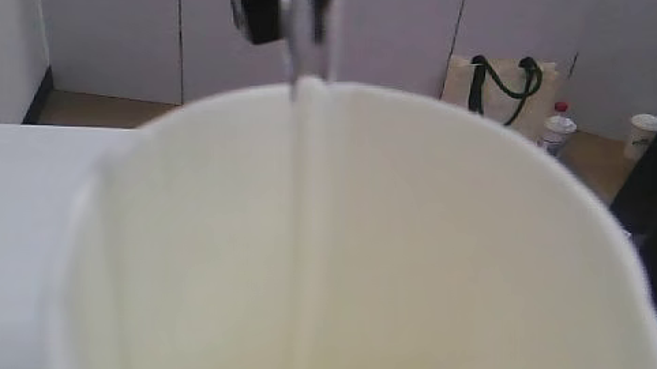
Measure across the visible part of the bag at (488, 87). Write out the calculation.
Real size ≈ 34.1 cm
Opposite edges: (445, 77), (554, 104)
Size in pixels = sqrt((554 - 445)^2 + (104 - 77)^2) = 112 px
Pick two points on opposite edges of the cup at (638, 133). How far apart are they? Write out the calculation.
Real size ≈ 14.4 cm
Opposite edges: (625, 155), (650, 115)
Size in pixels = sqrt((650 - 625)^2 + (155 - 115)^2) = 47 px
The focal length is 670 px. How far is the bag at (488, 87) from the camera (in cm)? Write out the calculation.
Distance from the camera = focal length * real size / size in pixels = 670 * 34.1 / 112 = 204.0 cm
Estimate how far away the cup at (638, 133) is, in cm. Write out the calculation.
Distance from the camera = focal length * real size / size in pixels = 670 * 14.4 / 47 = 205.3 cm
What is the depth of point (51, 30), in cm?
175.7
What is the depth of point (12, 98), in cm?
153.0
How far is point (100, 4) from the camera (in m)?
1.71
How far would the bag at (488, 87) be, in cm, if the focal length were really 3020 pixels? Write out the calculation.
Distance from the camera = focal length * real size / size in pixels = 3020 * 34.1 / 112 = 919.5 cm
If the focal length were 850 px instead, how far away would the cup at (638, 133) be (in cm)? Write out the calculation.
Distance from the camera = focal length * real size / size in pixels = 850 * 14.4 / 47 = 260.4 cm
